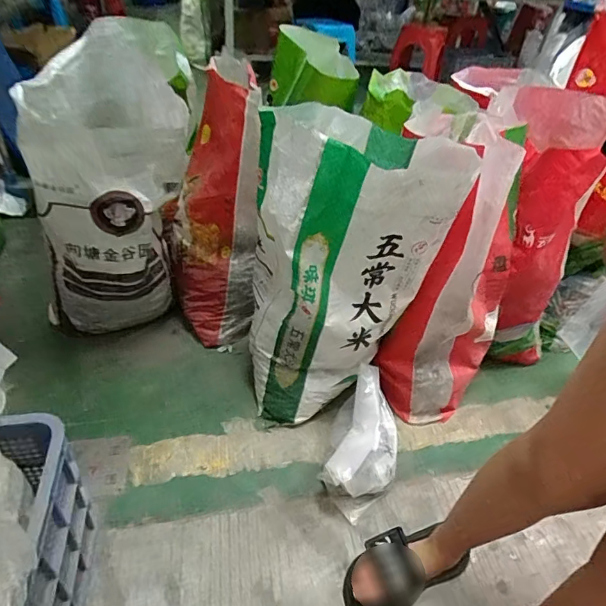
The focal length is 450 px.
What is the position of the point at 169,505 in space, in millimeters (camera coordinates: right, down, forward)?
(-250, 380, 850)

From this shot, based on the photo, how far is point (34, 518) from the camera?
1.961 feet

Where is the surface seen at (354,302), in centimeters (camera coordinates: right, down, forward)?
(9.7, -0.1, 85.7)

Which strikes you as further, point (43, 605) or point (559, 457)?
point (43, 605)

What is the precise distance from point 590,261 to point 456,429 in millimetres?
504

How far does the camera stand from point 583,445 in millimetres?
435

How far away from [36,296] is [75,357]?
30.8cm

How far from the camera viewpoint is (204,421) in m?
1.020

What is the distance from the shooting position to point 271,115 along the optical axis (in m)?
0.725

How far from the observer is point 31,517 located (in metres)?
0.600

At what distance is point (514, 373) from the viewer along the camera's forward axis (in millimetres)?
1183

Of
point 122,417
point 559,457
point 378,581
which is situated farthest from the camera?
point 122,417

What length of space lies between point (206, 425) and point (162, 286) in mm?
342

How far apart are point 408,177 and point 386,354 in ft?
1.508

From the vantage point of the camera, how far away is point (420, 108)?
907 millimetres

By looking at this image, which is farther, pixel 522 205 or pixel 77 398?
pixel 77 398

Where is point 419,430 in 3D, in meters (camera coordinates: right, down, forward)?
(0.262, 0.287, 1.018)

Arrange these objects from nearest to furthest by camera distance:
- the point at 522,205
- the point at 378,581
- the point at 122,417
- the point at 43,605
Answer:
the point at 43,605 → the point at 378,581 → the point at 522,205 → the point at 122,417

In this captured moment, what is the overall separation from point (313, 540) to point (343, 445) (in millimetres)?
174

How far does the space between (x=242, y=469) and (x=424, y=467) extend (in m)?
0.379

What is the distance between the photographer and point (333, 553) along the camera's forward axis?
808mm

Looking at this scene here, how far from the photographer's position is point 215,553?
0.797 meters

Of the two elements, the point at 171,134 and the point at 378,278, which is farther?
the point at 378,278
